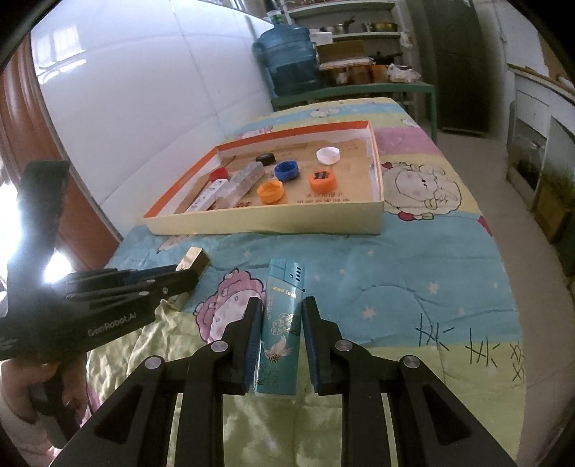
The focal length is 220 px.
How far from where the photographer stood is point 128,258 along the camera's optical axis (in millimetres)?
266

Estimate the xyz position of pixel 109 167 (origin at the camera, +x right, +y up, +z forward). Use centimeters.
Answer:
(-30.8, 13.8, 28.4)

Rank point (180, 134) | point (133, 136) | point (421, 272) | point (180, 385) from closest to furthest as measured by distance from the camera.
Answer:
point (180, 385), point (421, 272), point (133, 136), point (180, 134)

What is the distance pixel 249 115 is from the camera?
2.425ft

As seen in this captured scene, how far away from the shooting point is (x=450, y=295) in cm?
11.6

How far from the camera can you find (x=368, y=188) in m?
0.22

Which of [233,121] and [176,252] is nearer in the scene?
[176,252]

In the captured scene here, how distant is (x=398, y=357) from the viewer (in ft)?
0.34

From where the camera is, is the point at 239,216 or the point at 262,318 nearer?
the point at 262,318

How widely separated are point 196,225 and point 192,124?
399 mm

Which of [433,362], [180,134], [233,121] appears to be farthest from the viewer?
[233,121]

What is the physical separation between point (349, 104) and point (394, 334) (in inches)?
25.25

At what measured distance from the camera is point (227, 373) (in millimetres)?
68

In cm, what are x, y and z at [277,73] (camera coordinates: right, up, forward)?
(-3.2, 86.0, 86.4)

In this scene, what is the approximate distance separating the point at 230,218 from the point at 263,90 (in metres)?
0.95

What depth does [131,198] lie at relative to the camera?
0.34m

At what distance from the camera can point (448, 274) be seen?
126mm

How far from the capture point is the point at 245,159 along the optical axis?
1.227ft

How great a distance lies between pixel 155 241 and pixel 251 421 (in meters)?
0.26

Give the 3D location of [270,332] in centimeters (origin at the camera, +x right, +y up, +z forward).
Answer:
(-0.7, -4.6, 11.0)

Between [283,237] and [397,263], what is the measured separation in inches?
3.93

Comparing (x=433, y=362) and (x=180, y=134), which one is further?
(x=180, y=134)

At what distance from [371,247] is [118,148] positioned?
43.4 centimetres
